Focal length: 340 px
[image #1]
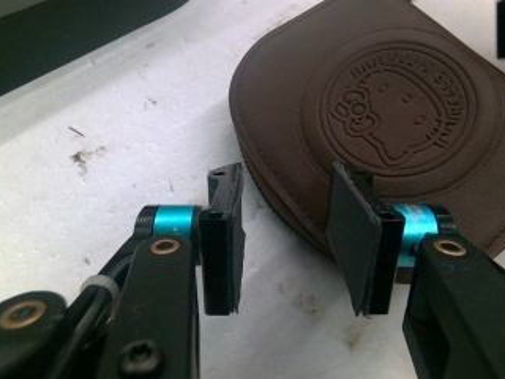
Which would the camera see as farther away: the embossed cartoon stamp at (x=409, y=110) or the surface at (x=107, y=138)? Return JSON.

{"estimate": "surface at (x=107, y=138)"}

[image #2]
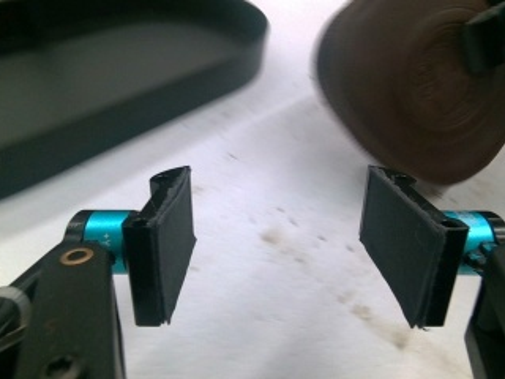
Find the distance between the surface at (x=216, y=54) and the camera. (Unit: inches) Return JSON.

{"estimate_in": 11.3}

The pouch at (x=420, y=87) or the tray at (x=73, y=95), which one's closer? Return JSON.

{"estimate": "pouch"}

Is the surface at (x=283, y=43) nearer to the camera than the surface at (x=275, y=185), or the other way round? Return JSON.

{"estimate": "surface at (x=275, y=185)"}

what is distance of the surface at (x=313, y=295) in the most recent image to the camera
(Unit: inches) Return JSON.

{"estimate_in": 5.9}

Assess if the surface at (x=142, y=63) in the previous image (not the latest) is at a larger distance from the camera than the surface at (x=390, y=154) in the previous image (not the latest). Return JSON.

{"estimate": true}

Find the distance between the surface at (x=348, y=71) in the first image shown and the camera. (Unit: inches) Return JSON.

{"estimate_in": 4.6}

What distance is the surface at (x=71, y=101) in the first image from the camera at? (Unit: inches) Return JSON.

{"estimate_in": 6.0}

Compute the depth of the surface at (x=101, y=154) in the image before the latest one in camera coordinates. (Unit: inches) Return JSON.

{"estimate_in": 5.5}

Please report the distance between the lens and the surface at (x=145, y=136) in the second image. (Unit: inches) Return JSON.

{"estimate_in": 8.1}

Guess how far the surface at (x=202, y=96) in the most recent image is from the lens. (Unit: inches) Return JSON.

{"estimate_in": 8.9}

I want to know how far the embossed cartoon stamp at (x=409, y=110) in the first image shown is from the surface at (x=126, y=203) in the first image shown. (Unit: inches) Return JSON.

{"estimate_in": 4.1}

